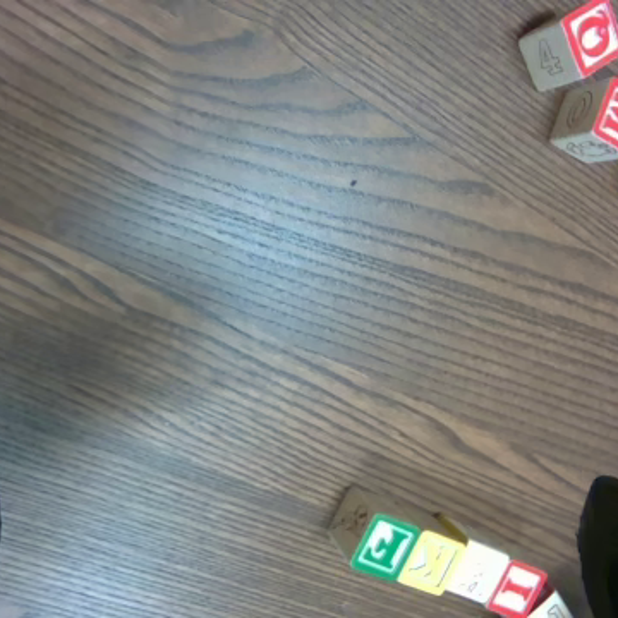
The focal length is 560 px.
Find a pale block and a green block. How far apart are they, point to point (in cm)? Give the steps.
Pale block: at (575, 43), depth ≈ 26.3 cm
Green block: at (388, 541), depth ≈ 27.2 cm
Difference in the image plane ≈ 25.6 cm
Depth difference = 27.2 - 26.3 = 0.9 cm
Straight-line distance = sqrt(difference in the image plane^2 + depth difference^2) = sqrt(25.6^2 + 0.9^2) = 25.6 cm
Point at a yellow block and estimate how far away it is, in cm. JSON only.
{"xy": [435, 558], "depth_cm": 28.1}
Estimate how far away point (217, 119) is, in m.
0.249
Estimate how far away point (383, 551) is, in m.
0.271
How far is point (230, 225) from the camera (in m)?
0.257
